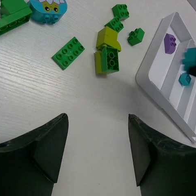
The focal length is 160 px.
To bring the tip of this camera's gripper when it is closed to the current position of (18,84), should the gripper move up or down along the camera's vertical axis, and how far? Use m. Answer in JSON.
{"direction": "up", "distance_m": 0.040}

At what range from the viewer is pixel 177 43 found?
53.8 centimetres

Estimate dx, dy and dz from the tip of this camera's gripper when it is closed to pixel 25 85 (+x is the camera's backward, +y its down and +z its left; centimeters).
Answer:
(-12.0, -3.9, 12.1)

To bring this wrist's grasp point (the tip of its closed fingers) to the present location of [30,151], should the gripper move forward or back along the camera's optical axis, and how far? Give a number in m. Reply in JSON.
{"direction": "back", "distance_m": 0.074}

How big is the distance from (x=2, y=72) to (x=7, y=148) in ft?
0.729

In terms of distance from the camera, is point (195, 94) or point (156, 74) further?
point (195, 94)

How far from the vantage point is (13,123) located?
257mm

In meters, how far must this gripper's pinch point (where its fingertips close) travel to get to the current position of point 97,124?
0.198

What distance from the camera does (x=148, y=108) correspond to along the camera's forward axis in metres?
0.438

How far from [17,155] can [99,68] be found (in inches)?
11.37

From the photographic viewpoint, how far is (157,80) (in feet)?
1.525

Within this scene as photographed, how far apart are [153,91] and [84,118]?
0.199 metres

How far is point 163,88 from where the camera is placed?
18.24 inches

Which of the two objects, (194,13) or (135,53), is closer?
(135,53)

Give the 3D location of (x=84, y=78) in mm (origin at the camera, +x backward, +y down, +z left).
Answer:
(-333, -40, 26)

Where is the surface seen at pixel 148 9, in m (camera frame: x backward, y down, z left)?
(-0.464, -0.259, -0.147)

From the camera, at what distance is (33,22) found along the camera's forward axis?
0.927 ft

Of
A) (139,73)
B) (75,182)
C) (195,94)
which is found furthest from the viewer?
(195,94)

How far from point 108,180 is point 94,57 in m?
0.272

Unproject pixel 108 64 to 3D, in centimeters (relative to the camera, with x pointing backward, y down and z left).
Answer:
(-32.2, -6.8, -2.1)

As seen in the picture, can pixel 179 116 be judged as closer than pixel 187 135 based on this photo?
Yes

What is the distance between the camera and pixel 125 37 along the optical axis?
40.5cm

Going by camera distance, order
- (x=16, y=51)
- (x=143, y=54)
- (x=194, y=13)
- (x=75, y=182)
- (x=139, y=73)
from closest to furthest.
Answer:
(x=16, y=51) < (x=75, y=182) < (x=139, y=73) < (x=143, y=54) < (x=194, y=13)

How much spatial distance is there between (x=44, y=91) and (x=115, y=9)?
257mm

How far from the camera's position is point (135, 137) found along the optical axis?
0.109 m

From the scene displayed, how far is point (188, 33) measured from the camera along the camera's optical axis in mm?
511

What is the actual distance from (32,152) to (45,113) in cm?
21.7
